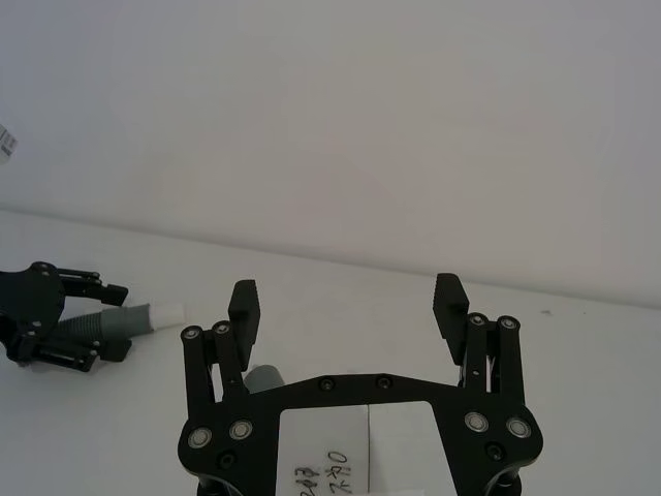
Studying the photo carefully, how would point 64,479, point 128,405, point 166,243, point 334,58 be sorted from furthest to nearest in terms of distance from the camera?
point 166,243
point 334,58
point 128,405
point 64,479

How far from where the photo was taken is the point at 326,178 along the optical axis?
39.8cm

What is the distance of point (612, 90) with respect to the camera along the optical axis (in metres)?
0.311

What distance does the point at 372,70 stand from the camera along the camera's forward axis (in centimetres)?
33.8

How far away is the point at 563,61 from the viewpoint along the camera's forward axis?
30.7cm

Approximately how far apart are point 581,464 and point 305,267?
275mm

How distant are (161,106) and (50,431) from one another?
293 millimetres

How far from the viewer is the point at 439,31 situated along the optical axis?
0.313m

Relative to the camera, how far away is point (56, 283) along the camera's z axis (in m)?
0.295

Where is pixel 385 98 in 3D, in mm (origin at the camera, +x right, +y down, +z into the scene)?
(46, -128, 348)

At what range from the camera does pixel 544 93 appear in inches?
12.59

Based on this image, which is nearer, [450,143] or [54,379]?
[54,379]

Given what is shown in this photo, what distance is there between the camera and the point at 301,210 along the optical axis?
0.423 m

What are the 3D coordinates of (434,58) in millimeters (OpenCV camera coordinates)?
(82, -152, 323)

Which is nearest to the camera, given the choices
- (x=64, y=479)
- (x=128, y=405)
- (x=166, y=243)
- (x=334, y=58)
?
(x=64, y=479)

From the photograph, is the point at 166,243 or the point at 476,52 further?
the point at 166,243

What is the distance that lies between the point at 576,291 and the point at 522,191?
123 mm

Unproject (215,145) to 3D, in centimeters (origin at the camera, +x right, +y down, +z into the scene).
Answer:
(-11.8, -10.3, 40.8)

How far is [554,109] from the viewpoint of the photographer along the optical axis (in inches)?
12.77

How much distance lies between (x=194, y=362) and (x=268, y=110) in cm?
29.1

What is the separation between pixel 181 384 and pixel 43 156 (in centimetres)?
33.8

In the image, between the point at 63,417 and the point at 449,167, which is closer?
the point at 63,417

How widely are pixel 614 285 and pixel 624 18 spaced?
232 mm
